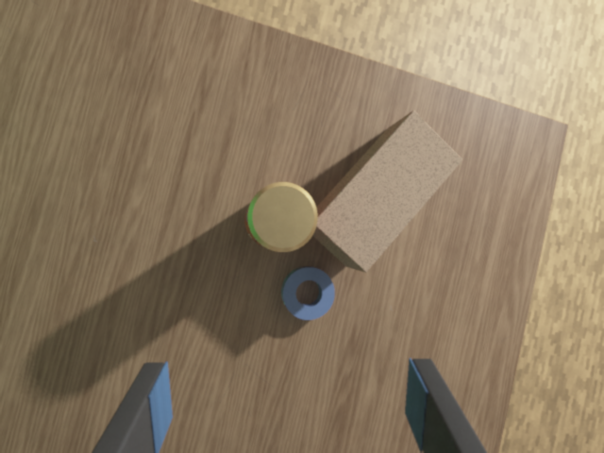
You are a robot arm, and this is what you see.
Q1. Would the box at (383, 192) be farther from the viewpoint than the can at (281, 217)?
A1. yep

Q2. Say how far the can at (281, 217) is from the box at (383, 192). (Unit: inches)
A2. Approximately 5.0 inches.

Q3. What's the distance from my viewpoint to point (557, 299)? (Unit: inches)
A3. About 49.3 inches.

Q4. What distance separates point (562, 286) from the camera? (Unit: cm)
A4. Close to 125.6 centimeters.

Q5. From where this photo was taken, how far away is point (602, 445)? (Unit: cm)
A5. Close to 127.0 centimeters.

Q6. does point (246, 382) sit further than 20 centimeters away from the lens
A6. yep

